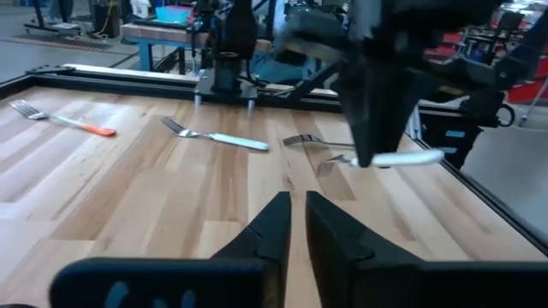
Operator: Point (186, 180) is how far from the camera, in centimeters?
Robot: Approximately 33.1 cm
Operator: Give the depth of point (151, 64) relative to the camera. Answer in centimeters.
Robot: Approximately 154.9 cm
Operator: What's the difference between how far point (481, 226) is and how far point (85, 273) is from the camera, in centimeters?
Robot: Approximately 29.0 cm
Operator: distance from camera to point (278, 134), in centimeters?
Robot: Approximately 47.5 cm
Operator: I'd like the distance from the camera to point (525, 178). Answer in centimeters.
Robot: Approximately 239.1 cm
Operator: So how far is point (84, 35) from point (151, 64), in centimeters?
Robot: Approximately 435.0 cm
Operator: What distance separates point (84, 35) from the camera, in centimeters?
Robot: Approximately 469.2 cm
